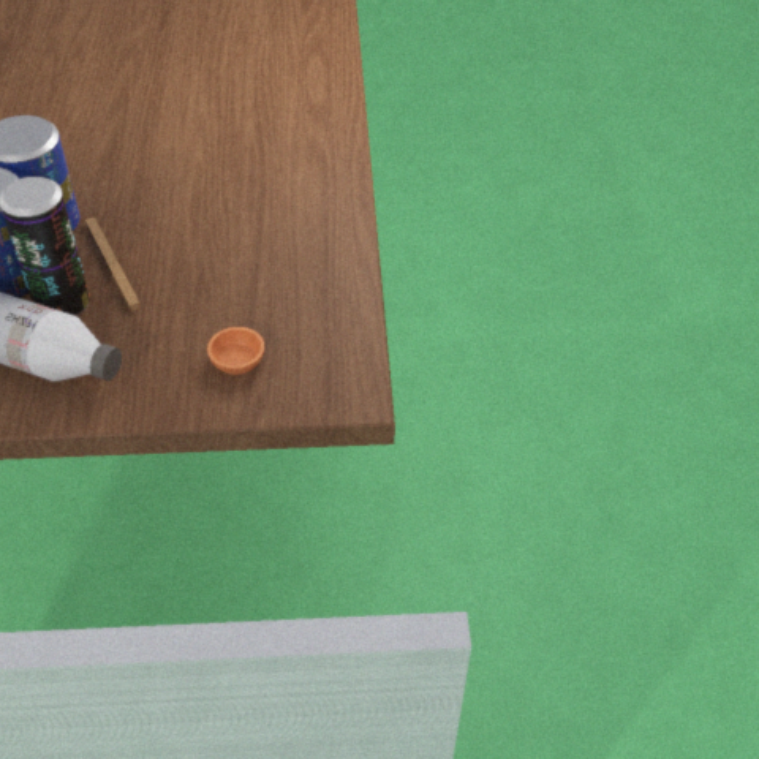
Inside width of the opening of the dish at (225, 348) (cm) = 4.5
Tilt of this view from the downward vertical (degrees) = 42
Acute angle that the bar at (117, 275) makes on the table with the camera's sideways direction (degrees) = 62
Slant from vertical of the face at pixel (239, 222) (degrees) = 90
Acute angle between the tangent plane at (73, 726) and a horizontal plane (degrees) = 90
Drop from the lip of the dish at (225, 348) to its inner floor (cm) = 1.4
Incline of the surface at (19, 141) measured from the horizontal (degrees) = 0
